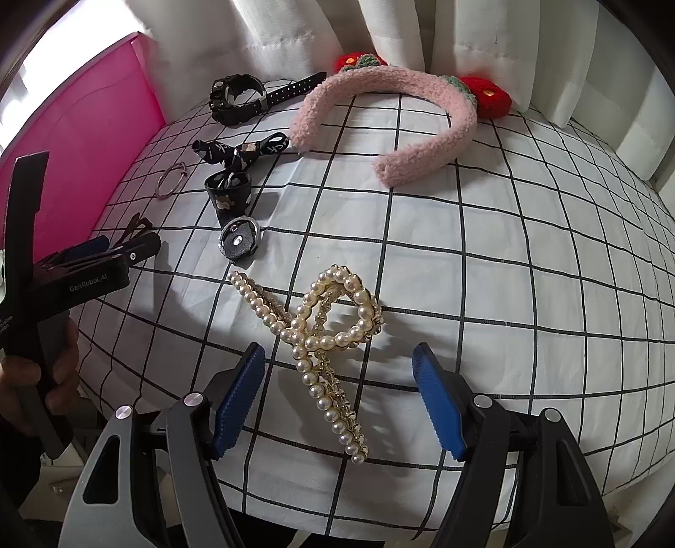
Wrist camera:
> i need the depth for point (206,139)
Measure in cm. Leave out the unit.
22.9
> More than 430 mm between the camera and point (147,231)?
no
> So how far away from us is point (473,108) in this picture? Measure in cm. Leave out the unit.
15.3
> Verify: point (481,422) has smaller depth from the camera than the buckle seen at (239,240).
yes
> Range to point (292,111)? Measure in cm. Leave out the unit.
22.0
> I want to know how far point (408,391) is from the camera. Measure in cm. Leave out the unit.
11.4
